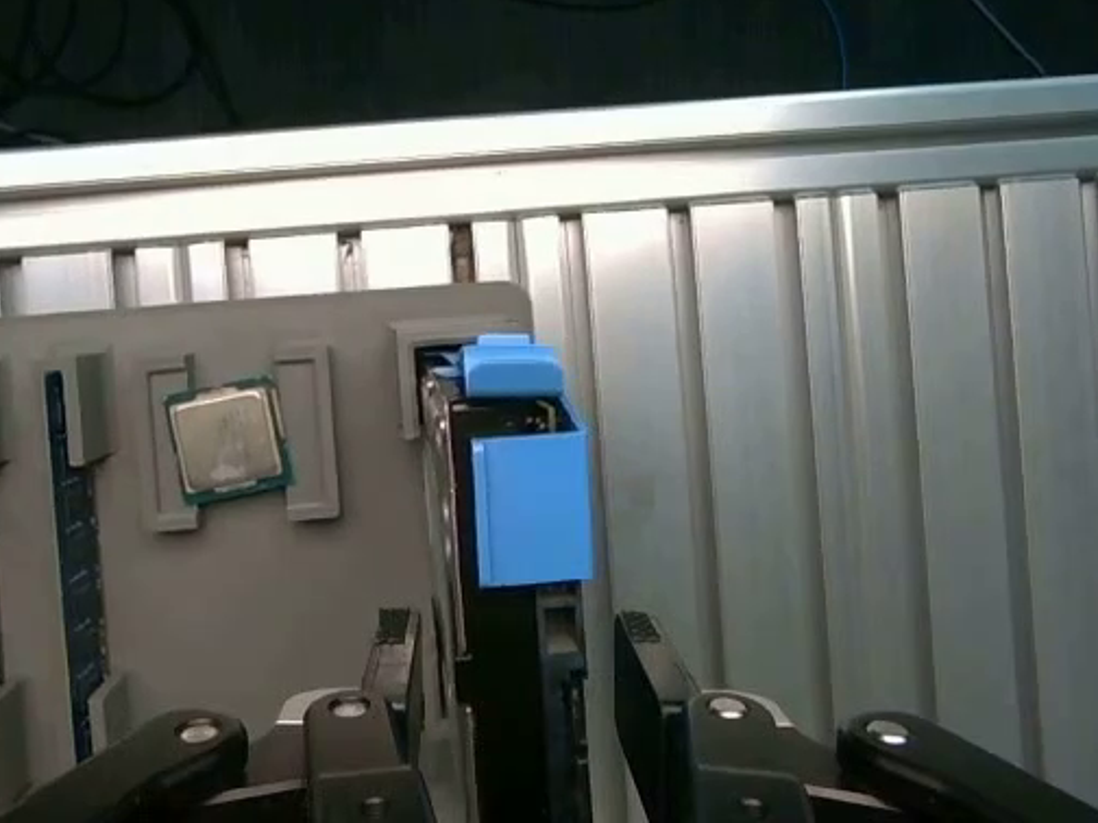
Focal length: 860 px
Estimate the distance between the camera and the disk @ [521, 486]. Answer in m.
Answer: 0.150 meters
Estimate the distance between the camera and the grey parts tray @ [316, 628]. Answer in m.
Answer: 0.299 meters
Estimate the distance between the camera and the ribbed aluminium table @ [857, 432]. Answer in m.
Answer: 0.317 meters
Estimate the distance between the camera and the processor chip @ [227, 436]. Answer in m.
Answer: 0.286 meters
will need to grip the processor chip @ [227, 436], how wide is it
Answer in m.
Answer: 0.037 meters
